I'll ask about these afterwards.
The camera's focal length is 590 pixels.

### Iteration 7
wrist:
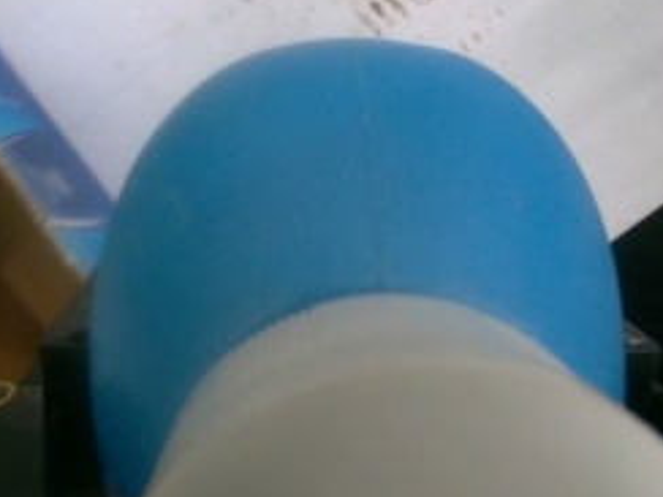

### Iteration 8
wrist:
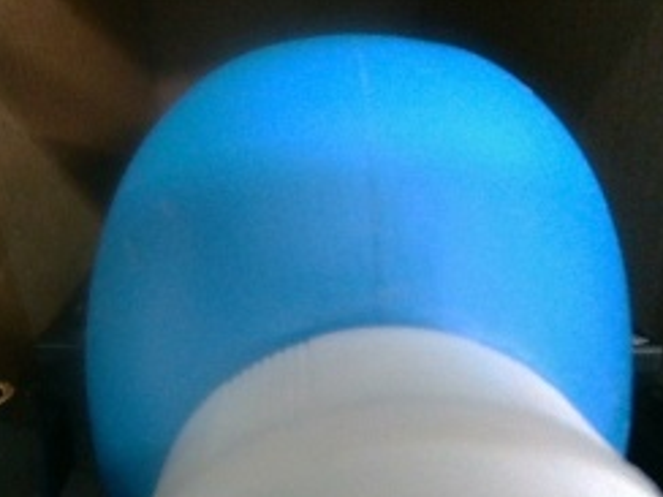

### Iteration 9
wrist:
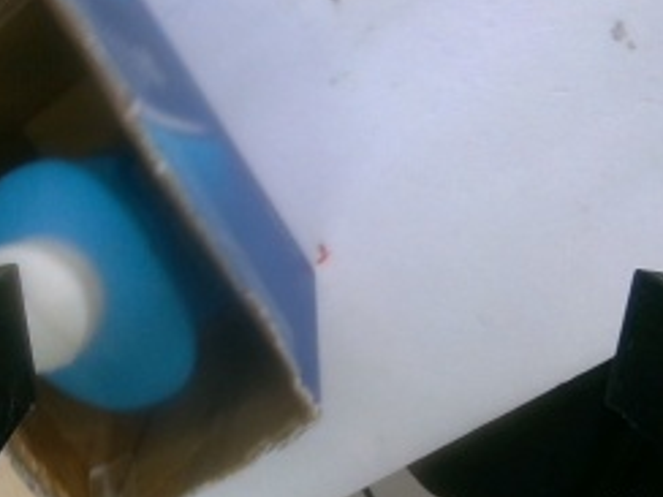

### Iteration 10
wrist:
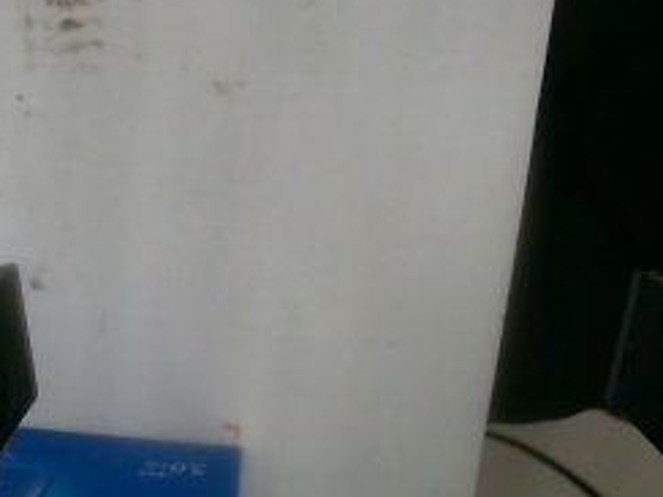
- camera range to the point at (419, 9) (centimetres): 30.3
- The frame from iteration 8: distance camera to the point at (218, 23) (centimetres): 19.2
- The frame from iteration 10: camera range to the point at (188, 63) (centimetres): 29.3
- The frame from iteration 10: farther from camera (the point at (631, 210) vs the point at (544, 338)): point at (544, 338)
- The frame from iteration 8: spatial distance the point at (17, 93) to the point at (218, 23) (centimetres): 12.0
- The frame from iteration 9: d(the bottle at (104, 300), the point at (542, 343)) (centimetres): 27.7
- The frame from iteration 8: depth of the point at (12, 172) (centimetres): 8.0
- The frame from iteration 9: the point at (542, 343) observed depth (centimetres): 35.7
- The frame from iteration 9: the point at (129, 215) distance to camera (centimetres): 16.5
